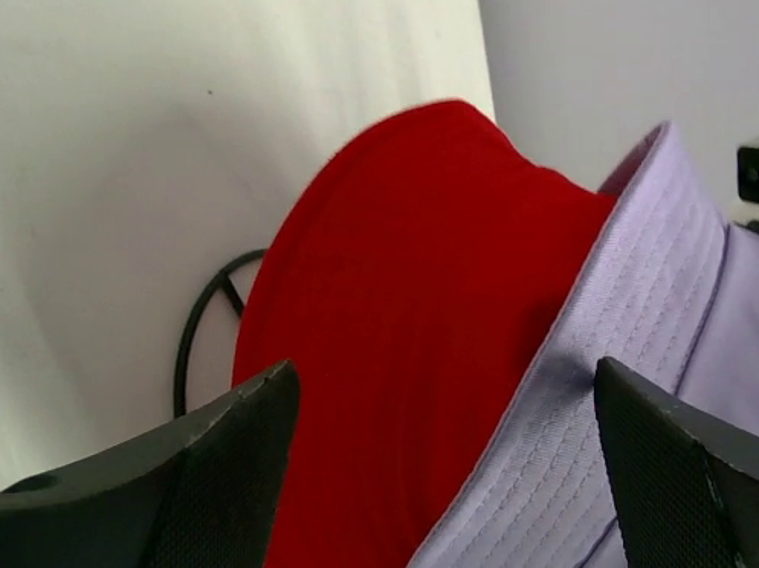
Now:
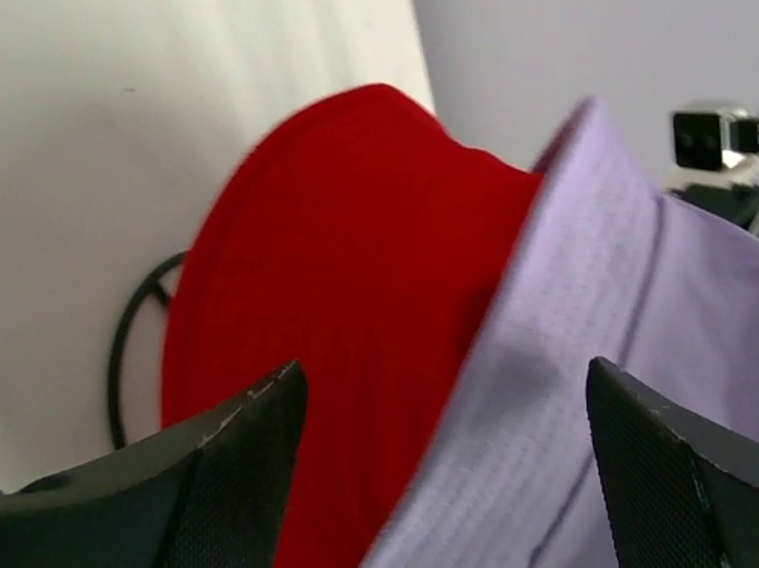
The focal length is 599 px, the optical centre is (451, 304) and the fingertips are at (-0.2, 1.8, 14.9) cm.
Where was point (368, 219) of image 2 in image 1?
[438, 235]
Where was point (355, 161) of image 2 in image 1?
[427, 177]
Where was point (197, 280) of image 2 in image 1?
[273, 277]
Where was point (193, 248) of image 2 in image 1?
[269, 252]
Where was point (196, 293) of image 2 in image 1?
[271, 290]
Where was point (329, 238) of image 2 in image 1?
[399, 251]
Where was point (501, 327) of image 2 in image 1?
[562, 340]
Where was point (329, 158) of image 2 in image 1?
[403, 172]
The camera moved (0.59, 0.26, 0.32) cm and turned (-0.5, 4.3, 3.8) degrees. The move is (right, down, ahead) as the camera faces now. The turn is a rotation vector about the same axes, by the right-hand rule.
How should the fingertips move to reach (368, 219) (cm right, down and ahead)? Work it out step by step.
Match in image 1: (438, 235)
Lens distortion: small
Without the rotation = (438, 235) rotated by (0.5, -4.3, -3.8) degrees = (388, 232)
Shift in x = 388 - 368 = 20 px
Pixels from centre = 388 - 451 = -63 px
Depth = (focal length × move right - pixels from centre × move ahead) / shift = (599 × 0.59 - (-63) × 0.32) / 20 = (353.41 - (-20.16)) / 20 = 373.57 / 20 = 18.7 cm
Right of the camera = (x - centre x) × depth / focal length = (368 - 451) × 18.7 / 599 = -2.6 cm
Down from the camera = (y - centre y) × depth / focal length = (219 - 304) × 18.7 / 599 = -2.7 cm
Offset = (right, down, depth) - fingertips = (-2.6, -2.7, 18.7) - (-0.2, 1.8, 14.9) = (-2.4, -4.5, 3.8) cm
If I closed now, would that point be between the fingertips? no
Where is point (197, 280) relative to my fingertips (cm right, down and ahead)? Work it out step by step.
Match in image 1: (273, 277)
Lens distortion: small
Without the rotation = (273, 277) rotated by (0.5, -4.3, -3.8) degrees = (221, 285)
Shift in x = 221 - 197 = 24 px
Pixels from centre = 221 - 451 = -230 px
Depth = (focal length × move right - pixels from centre × move ahead) / shift = (599 × 0.59 - (-230) × 0.32) / 24 = (353.41 - (-73.6)) / 24 = 427.01 / 24 = 17.8 cm
Right of the camera = (x - centre x) × depth / focal length = (197 - 451) × 17.8 / 599 = -7.5 cm
Down from the camera = (y - centre y) × depth / focal length = (280 - 304) × 17.8 / 599 = -0.7 cm
Offset = (right, down, depth) - fingertips = (-7.5, -0.7, 17.8) - (-0.2, 1.8, 14.9) = (-7.3, -2.5, 2.9) cm
If I closed now, would that point be between the fingertips? no
